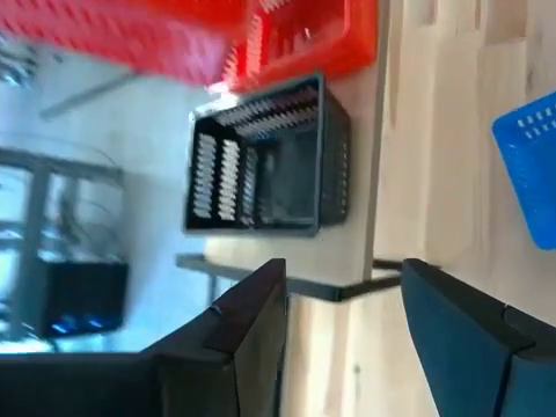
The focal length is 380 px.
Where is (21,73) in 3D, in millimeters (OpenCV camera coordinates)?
(-2299, -1217, 3623)

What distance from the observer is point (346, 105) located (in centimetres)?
29.7

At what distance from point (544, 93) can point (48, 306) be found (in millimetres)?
2791

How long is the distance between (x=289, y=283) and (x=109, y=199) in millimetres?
3141

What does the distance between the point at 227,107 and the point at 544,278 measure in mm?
313

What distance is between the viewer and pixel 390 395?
15.40 inches

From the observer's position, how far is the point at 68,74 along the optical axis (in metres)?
4.005

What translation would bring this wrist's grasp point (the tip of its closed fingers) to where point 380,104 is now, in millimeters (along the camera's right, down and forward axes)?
(57, -100, 174)

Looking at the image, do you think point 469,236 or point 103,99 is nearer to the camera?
point 469,236

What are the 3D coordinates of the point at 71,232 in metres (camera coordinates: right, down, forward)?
(-1.542, 0.180, 2.976)

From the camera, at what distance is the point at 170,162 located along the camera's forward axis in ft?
8.297

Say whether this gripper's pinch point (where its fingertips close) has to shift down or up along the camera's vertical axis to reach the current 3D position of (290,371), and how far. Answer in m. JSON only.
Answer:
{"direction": "down", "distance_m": 0.195}

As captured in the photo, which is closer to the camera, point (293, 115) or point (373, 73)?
point (373, 73)

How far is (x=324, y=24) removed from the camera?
32.5 centimetres

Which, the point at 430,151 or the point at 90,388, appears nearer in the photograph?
the point at 90,388

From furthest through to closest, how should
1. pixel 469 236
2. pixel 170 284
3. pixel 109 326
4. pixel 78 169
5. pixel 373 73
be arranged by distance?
pixel 78 169
pixel 109 326
pixel 170 284
pixel 469 236
pixel 373 73

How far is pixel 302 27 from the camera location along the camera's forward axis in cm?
34.1

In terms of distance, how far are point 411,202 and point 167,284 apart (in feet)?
7.282

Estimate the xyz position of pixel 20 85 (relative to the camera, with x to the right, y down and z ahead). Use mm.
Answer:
(-2304, -1110, 3616)

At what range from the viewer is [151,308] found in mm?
2503

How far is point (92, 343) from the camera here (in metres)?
3.008

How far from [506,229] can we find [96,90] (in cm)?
383.9

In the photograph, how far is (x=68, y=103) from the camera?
3.890 meters

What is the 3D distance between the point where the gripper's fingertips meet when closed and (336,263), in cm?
17.9

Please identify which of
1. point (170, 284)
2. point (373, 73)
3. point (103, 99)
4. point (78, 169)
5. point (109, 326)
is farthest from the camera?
point (103, 99)

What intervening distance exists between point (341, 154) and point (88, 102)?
391.3cm

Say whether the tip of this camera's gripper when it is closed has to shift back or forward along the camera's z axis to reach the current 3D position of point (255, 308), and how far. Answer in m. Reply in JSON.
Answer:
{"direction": "back", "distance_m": 0.034}
